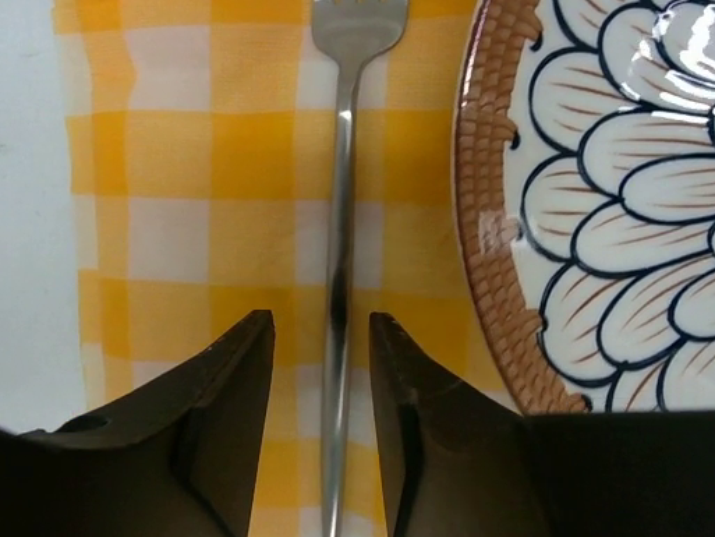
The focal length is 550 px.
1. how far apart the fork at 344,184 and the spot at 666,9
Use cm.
I'd say 8.6 centimetres.
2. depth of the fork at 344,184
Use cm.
The fork at 344,184 sits about 15.2 centimetres away.
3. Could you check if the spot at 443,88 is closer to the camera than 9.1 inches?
yes
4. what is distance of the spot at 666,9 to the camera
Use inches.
The spot at 666,9 sits about 4.7 inches away.
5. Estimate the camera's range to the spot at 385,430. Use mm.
Roughly 113 millimetres from the viewpoint.
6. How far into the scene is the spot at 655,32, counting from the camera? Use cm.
It's about 12.2 centimetres away.
